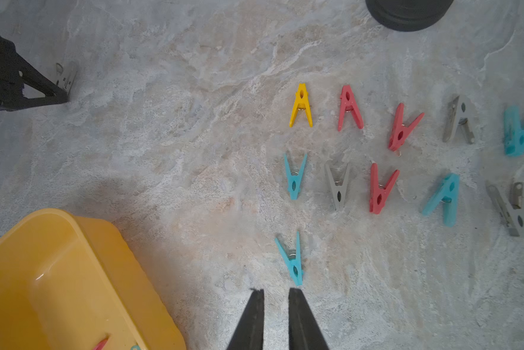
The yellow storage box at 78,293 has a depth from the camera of 0.264 m.
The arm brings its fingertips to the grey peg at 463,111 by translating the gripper 0.222 m to the right, 0.053 m up and 0.188 m forward.
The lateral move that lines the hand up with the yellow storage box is 0.264 m to the left.
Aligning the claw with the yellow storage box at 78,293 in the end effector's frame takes 0.264 m to the left and 0.151 m down.
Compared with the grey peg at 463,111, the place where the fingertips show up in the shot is lower.
